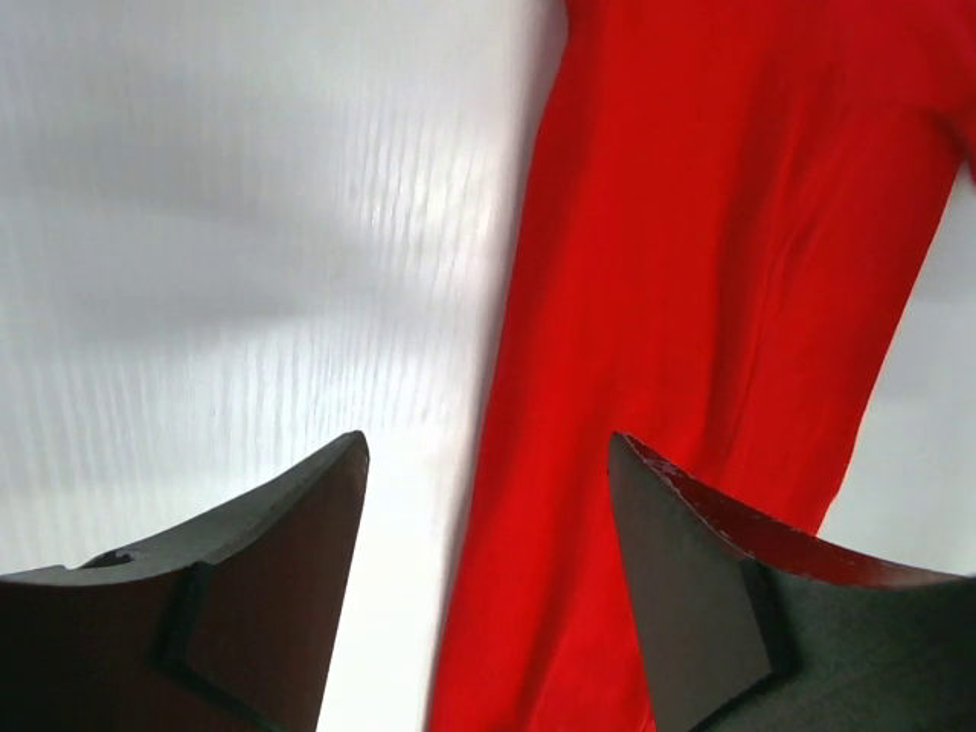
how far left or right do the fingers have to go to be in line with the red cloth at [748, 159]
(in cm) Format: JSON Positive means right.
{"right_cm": 9.4}
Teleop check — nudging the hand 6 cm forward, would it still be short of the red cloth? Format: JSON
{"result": true}
